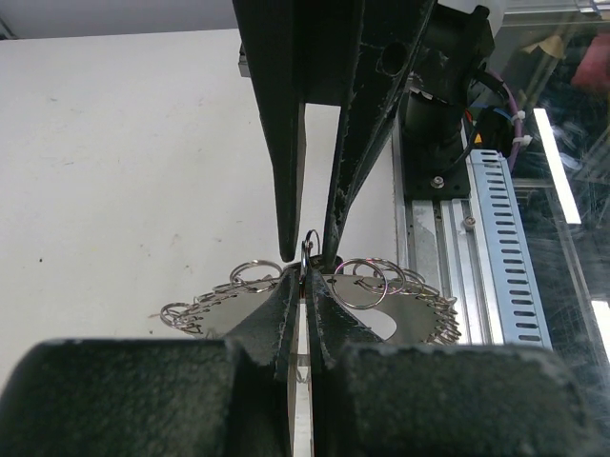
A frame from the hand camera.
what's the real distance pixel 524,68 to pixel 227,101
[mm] roughly 418 mm
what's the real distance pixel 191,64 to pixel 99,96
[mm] roughly 144 mm
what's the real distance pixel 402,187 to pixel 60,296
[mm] roughly 382 mm
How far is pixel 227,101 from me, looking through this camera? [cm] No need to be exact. It's about 52 cm away.
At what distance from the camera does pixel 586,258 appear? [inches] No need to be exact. It's 14 in away.
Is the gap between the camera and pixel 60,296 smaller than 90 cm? yes
